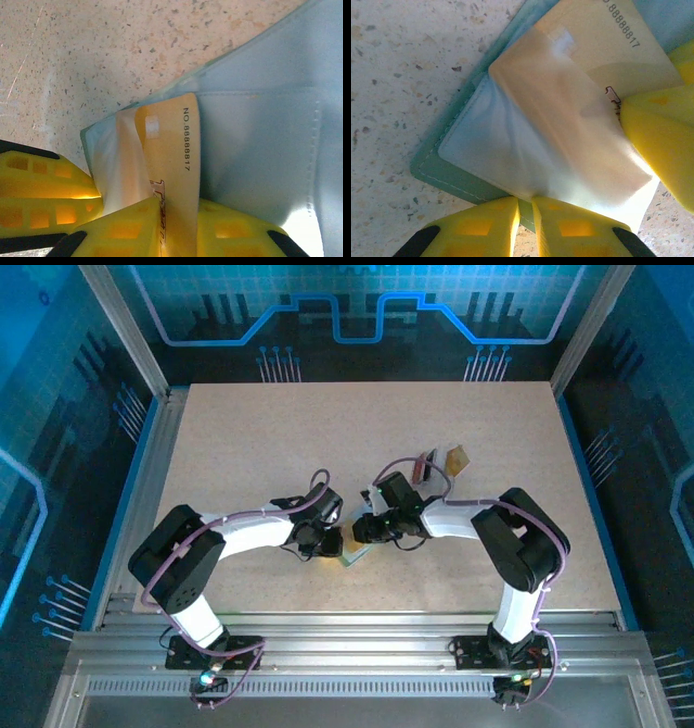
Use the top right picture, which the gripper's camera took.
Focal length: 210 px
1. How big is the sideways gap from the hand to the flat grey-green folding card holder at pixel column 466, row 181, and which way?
2.4 centimetres to the left
